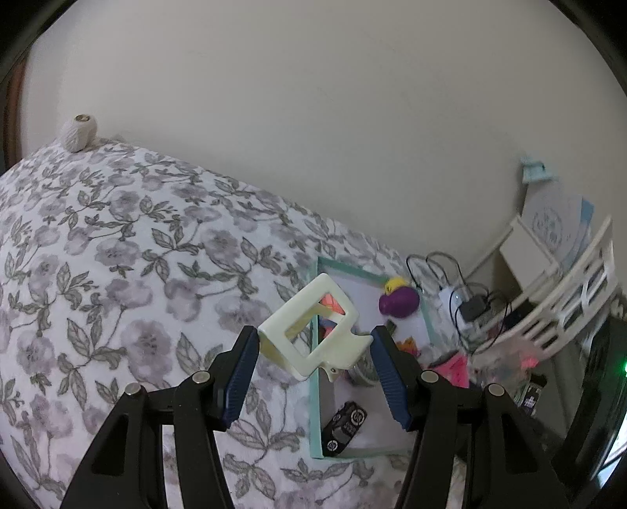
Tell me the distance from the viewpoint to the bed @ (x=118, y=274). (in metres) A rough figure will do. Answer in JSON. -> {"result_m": 0.23}
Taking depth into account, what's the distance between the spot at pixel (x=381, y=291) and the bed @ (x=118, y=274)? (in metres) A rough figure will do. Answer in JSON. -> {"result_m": 0.42}
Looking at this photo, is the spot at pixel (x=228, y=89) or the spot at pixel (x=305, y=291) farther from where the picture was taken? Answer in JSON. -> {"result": "spot at pixel (x=228, y=89)"}
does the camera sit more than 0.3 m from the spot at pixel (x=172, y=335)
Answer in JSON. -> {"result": false}
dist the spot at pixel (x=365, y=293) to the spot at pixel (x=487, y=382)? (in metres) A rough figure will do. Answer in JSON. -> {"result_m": 0.36}
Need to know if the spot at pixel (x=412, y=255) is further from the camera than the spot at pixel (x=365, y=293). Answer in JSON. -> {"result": true}
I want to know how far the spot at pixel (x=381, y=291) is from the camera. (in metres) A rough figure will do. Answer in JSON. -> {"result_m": 0.42}
